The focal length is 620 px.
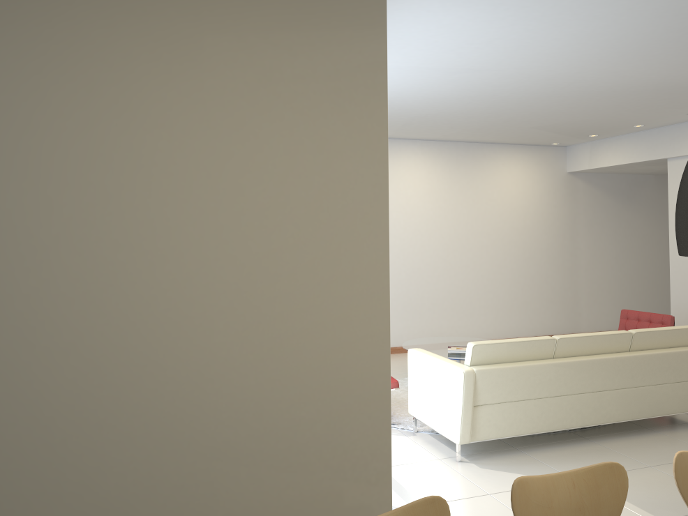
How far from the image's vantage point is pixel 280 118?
2.60 meters

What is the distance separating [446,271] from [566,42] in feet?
17.2

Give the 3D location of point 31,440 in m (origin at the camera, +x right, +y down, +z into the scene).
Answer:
(-1.16, 0.67, 2.33)

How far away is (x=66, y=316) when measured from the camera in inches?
92.7

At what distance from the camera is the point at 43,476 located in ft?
7.72

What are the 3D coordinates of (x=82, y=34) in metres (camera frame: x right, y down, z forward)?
(-1.01, -0.86, 2.33)

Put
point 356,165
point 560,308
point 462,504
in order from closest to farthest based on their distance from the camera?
point 356,165 → point 462,504 → point 560,308

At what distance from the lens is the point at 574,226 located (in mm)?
10241

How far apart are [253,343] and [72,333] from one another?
70 centimetres

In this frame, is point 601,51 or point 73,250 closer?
point 73,250

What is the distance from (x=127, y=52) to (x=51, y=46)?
270mm

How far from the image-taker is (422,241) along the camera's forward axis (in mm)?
9313

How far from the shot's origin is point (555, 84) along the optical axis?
584cm

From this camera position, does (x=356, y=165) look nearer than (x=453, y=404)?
Yes

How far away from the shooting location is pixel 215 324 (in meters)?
2.54

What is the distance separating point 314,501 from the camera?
2710mm

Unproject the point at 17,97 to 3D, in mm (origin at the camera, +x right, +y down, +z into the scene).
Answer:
(-1217, -598, 2266)

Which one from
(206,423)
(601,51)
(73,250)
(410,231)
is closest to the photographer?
(73,250)

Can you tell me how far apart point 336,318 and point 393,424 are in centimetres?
338

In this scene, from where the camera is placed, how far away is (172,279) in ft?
8.13

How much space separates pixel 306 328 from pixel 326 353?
15 centimetres

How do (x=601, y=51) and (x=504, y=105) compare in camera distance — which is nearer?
(x=601, y=51)

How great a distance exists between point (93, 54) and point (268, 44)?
2.29 feet
